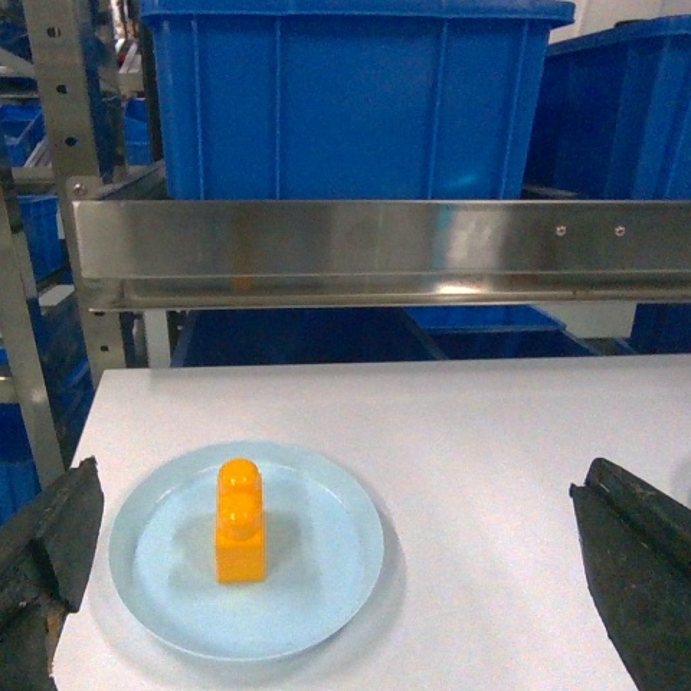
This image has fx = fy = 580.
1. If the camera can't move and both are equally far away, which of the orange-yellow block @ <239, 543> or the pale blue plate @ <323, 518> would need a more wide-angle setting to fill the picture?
The pale blue plate.
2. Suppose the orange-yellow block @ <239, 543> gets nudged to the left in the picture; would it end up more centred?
No.
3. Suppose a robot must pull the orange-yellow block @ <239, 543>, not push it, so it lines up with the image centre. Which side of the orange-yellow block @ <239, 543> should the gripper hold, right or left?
Right.
